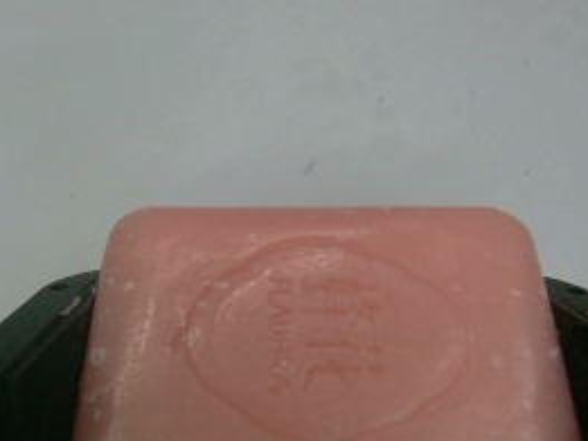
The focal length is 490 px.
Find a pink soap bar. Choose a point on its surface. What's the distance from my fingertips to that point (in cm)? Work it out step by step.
Where the fingertips would meet: at (303, 298), depth: about 11.2 cm
Pink soap bar: at (323, 385), depth: about 7.2 cm
Forward = object depth - fingertip depth = 7.2 - 11.2 = -4.0 cm
Right of the fingertips: about -0.1 cm
Down from the fingertips: about 1.1 cm
Total distance = sqrt(forward^2 + right^2 + down^2) = sqrt((-4.0)^2 + (-0.1)^2 + 1.1^2) = 4.1 cm
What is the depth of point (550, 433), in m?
0.069
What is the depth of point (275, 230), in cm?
8.2
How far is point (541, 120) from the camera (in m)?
0.151
